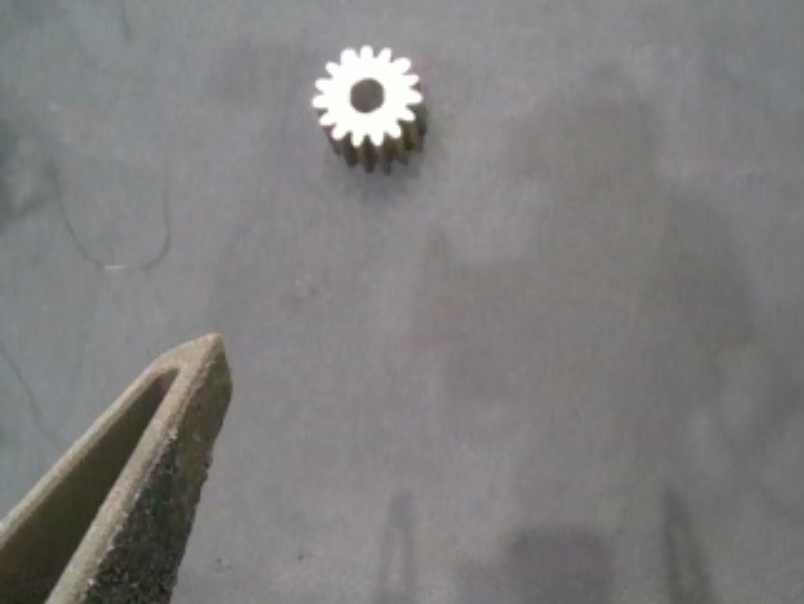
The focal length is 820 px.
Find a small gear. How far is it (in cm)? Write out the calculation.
Location: (369, 91)
Edge pixels: (361, 48), (377, 165)
Apparent size = sqrt((377 - 361)**2 + (165 - 48)**2) = 118 px
Physical size ~ 4.5 cm
Distance from the camera = focal length * physical size / apparent size = 820 * 4.5 / 118 = 31.3 cm
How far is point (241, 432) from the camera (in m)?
0.33
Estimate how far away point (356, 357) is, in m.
0.33
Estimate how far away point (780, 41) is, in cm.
33.9
